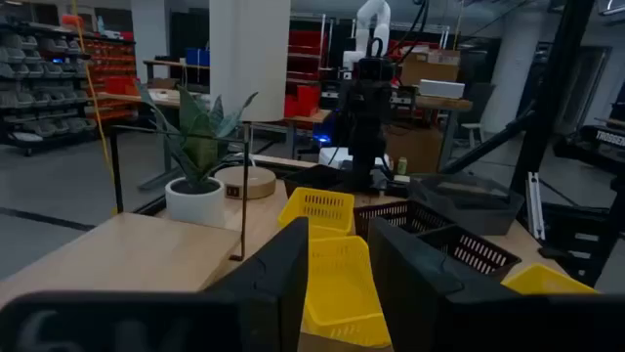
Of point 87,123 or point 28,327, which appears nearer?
point 28,327

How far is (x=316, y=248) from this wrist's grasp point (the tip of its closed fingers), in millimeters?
367

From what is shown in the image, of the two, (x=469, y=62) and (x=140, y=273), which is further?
(x=469, y=62)

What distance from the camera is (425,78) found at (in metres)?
2.358

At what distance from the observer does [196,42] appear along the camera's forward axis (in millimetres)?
4376

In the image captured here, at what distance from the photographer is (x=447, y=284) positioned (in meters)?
0.063

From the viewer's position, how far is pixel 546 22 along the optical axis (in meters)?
3.685

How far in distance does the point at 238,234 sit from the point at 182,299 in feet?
1.479

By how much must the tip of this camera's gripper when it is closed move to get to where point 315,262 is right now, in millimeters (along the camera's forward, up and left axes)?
(361, -104, 9)

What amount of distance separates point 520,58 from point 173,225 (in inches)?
181.42

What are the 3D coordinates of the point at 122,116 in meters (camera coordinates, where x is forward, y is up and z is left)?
(3.937, 0.785, 2.417)

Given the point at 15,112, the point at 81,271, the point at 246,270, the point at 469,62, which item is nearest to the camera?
the point at 246,270

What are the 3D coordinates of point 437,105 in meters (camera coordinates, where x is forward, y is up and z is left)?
(2.085, 0.491, -0.807)

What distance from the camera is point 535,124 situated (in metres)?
0.721

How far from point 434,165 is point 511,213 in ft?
5.698

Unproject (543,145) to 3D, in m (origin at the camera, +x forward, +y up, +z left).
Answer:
(0.724, 0.079, -0.529)

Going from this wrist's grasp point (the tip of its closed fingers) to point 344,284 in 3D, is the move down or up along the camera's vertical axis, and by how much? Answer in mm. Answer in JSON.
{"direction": "down", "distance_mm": 134}

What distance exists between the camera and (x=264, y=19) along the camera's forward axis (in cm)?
60.1

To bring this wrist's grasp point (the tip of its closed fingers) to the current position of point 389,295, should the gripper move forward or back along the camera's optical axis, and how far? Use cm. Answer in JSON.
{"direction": "back", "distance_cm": 2.3}

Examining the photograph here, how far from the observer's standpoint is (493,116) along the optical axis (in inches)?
163.96

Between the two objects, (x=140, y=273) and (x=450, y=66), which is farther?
(x=450, y=66)

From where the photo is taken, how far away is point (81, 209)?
87.54 inches

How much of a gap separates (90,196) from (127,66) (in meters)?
2.324

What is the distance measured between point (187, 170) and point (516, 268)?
0.624 m

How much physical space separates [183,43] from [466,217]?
4.745 m

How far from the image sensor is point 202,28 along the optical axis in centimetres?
431.8

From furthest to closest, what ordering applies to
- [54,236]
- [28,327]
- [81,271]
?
[54,236]
[81,271]
[28,327]
